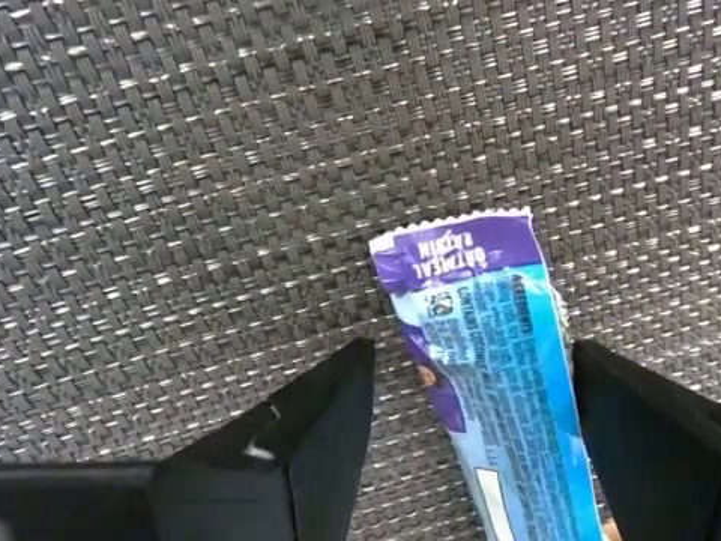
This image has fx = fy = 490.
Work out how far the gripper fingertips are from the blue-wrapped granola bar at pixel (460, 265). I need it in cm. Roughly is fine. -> 3 cm.
